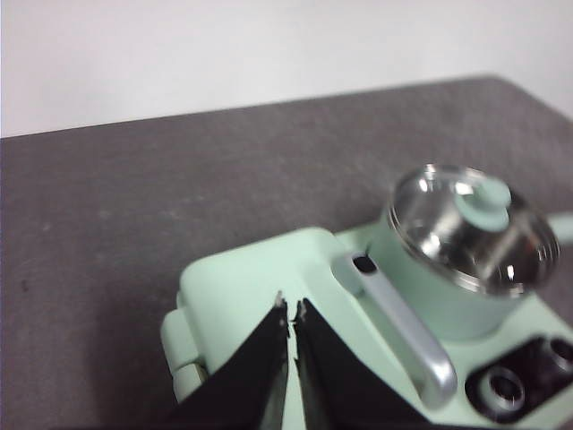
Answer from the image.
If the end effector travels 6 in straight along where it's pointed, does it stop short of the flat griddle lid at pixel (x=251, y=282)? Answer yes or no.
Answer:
yes
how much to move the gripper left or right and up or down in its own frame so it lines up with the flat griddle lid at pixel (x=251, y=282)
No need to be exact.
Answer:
4 cm to the left, then 11 cm down
